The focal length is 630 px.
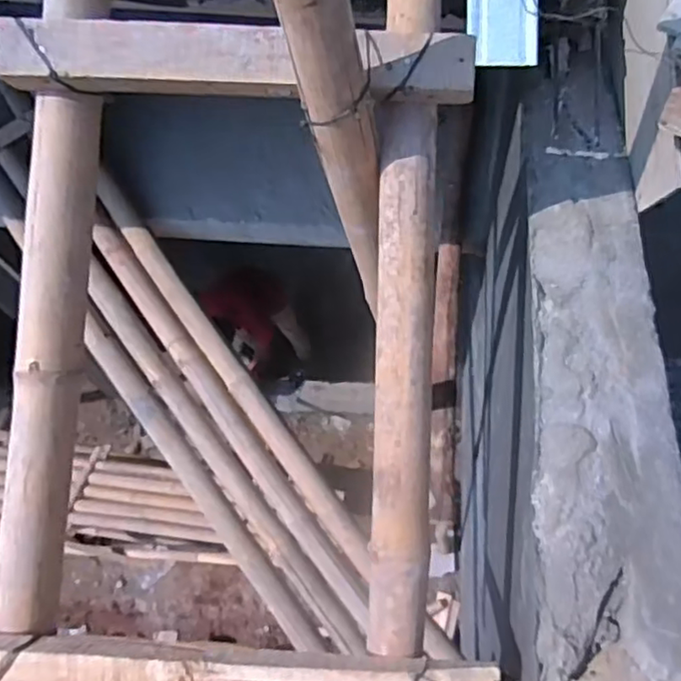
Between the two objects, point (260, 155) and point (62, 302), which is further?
point (260, 155)

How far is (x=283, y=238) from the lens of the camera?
1577 mm

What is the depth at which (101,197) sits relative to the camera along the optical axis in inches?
62.34

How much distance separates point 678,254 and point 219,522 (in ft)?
3.699

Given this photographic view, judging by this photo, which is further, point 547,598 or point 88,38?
point 88,38

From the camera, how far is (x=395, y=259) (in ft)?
2.061

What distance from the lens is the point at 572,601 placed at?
0.563 metres

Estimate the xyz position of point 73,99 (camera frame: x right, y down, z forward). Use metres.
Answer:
(-0.254, -0.239, 0.691)

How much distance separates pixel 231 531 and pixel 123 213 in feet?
2.560

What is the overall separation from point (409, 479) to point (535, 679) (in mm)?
218

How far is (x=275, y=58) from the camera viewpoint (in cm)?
61.4

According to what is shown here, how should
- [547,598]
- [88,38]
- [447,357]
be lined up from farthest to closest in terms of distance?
1. [447,357]
2. [88,38]
3. [547,598]

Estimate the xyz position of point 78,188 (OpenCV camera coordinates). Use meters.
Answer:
(-0.255, -0.155, 0.705)

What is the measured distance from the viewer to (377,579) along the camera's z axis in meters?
0.620

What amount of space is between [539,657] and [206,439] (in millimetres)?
998

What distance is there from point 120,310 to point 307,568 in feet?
2.322

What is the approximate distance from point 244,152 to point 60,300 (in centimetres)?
95.7

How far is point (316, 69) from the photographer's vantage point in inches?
20.70

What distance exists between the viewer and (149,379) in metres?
1.480

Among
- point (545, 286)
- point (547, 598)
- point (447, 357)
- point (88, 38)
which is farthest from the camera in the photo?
point (447, 357)

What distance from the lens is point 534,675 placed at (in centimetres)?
56.8

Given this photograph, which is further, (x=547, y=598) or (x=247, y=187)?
(x=247, y=187)

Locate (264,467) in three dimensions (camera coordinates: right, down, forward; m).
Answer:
(-0.150, 0.275, 1.428)
